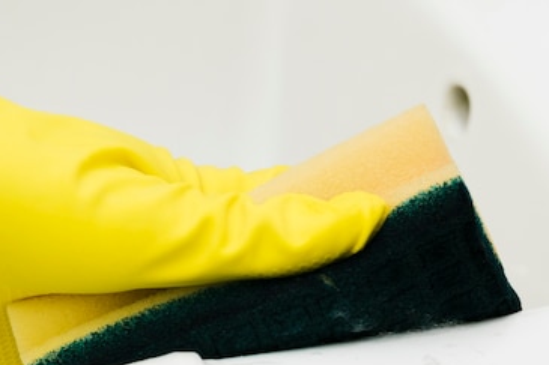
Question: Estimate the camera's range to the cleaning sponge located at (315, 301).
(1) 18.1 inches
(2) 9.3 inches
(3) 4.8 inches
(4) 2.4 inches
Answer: (1) 18.1 inches

